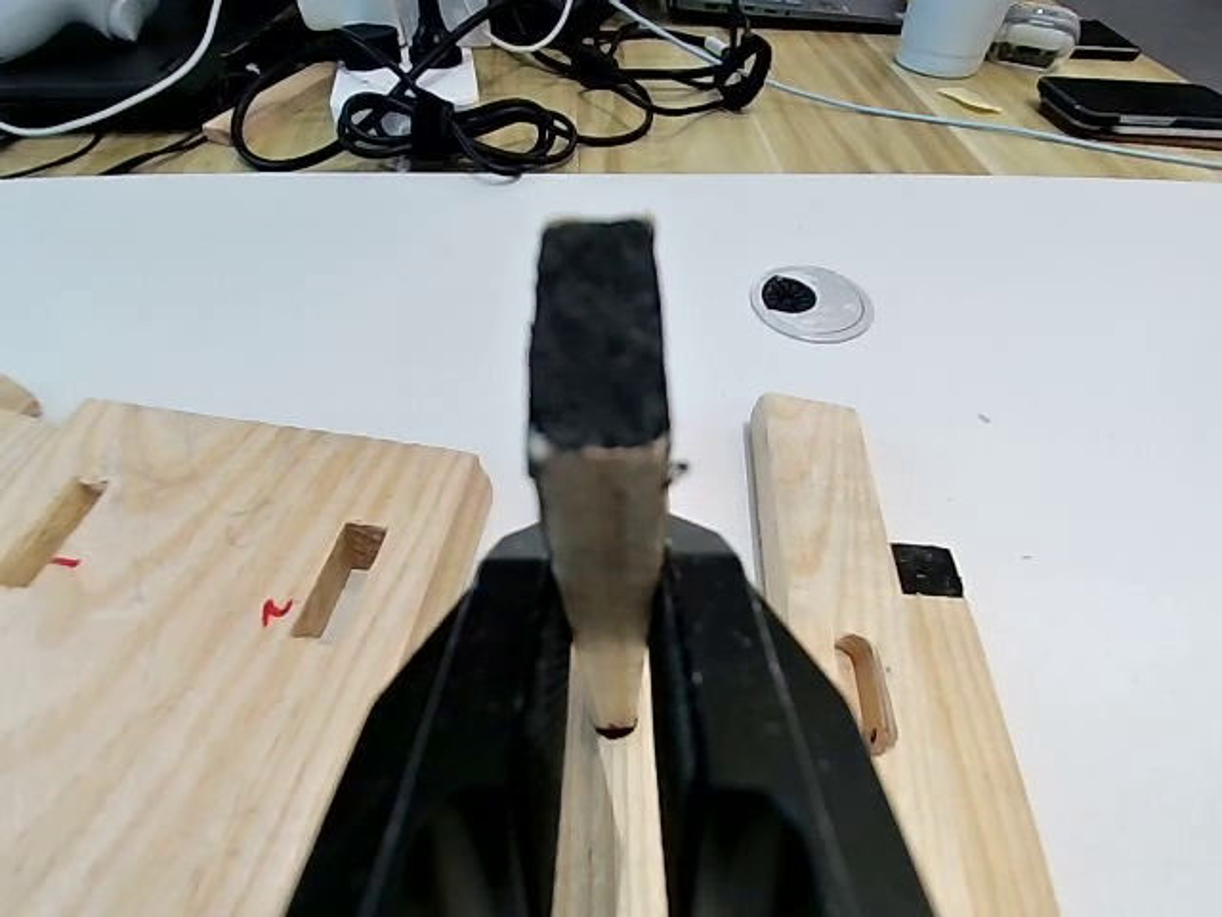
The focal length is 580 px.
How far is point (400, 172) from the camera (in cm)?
34.8
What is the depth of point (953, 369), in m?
0.258
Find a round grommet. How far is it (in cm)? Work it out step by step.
Pixel: (808, 304)
Endpoints: (750, 297), (872, 310)
Apparent size = sqrt((872 - 750)**2 + (310 - 297)**2) = 123 px
Actual size ~ 5.9 cm
Depth = focal length * actual size / apparent size = 580 * 5.9 / 123 = 27.8 cm
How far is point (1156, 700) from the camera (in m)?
0.173
